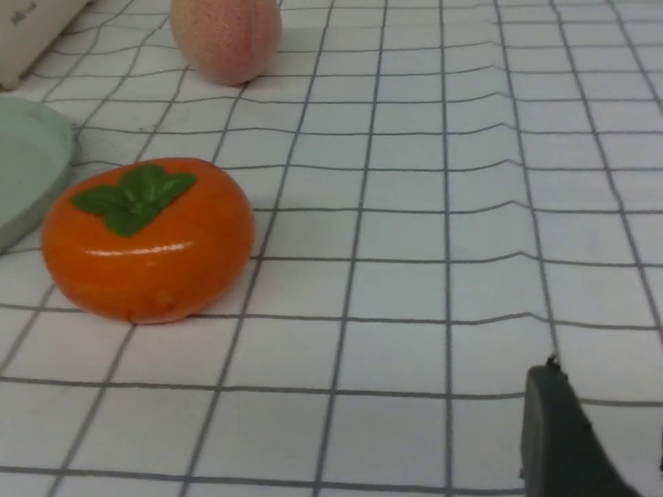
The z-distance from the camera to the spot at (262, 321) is 28.6 centimeters.
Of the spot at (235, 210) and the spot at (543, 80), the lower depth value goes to the spot at (235, 210).
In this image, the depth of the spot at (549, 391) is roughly 9.5 centimeters.
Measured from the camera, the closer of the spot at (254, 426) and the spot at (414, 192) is the spot at (254, 426).
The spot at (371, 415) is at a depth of 24.4 centimeters.
